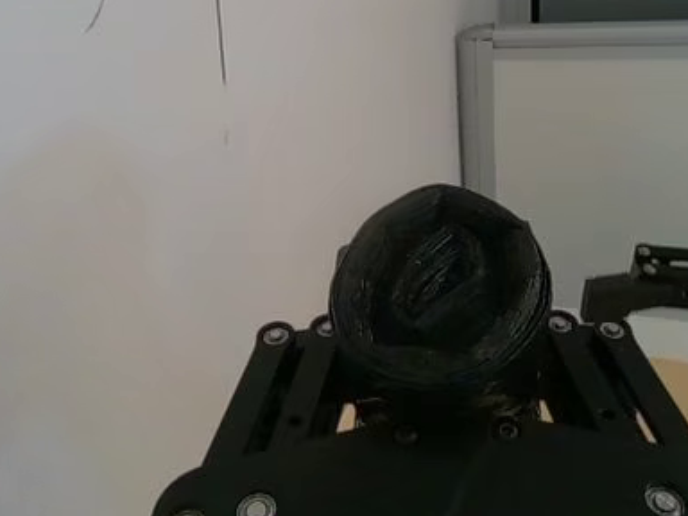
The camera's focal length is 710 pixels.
distance from camera to the point at (25, 6)? Give it in mm. Just the number.
210
In three-dimensional space, how far apart are the point at (683, 506) and the point at (72, 36)? Give it in mm. Just the number.
214
What's the camera's distance to the point at (475, 131)? Give it in mm. Just the number.
784
At what distance from the camera does the point at (178, 228) appear? Give it in mm. Just the number.
305
Where along the depth axis is the point at (72, 36), counting from the camera? Give it in mm. Just the number.
229
Estimate depth: the point at (683, 506). Give it in mm. Just the number.
116
